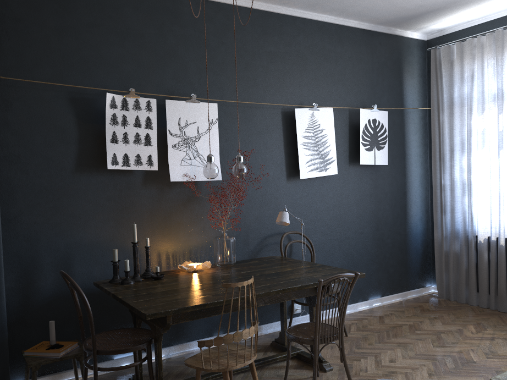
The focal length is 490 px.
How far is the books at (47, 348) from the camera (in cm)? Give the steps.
Opposite edges: (23, 354), (77, 343)
Physical size ≈ 37.3 cm
Size in pixels = √((77 - 23)² + (354 - 343)²) = 55 px
Depth = focal length × physical size / size in pixels = 490 × 37.3 / 55 = 332.3 cm
